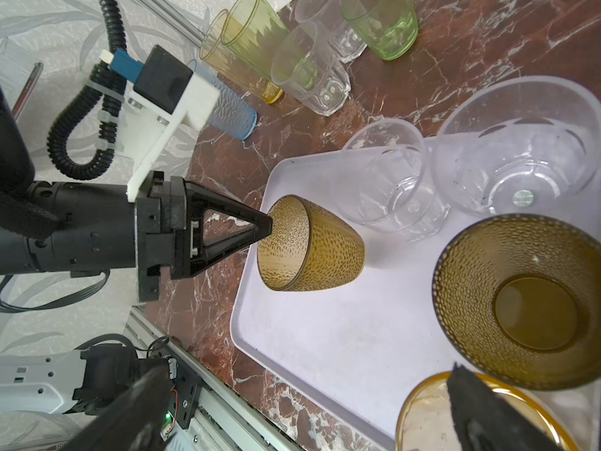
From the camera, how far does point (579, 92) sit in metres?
0.143

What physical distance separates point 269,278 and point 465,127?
0.182 metres

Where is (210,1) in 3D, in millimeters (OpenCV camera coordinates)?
(-231, -539, 716)

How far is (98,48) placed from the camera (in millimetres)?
680

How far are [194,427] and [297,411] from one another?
0.210m

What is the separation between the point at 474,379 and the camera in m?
0.083

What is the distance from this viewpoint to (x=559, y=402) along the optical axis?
179 mm

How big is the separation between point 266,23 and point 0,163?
14.03 inches

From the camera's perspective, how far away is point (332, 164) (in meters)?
0.383

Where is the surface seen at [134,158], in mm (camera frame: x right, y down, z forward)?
(-110, -42, 188)

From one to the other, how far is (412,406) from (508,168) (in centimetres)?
19.1

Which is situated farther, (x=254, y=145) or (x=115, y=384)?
(x=254, y=145)

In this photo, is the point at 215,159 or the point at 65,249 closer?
the point at 65,249

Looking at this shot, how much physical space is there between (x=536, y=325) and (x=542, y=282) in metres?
0.029

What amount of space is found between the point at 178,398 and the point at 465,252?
0.489 meters

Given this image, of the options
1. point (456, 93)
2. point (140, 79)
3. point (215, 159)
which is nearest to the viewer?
point (140, 79)

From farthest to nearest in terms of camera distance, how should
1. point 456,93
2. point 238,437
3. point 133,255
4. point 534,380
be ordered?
point 238,437 → point 456,93 → point 133,255 → point 534,380

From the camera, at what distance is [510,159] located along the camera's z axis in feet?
0.724

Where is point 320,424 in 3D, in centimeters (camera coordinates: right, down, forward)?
(2.1, 19.4, 29.6)

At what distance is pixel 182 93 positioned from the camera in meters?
0.181

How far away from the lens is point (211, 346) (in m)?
0.466

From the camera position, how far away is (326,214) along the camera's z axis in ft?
0.754

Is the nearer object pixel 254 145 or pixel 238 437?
pixel 238 437
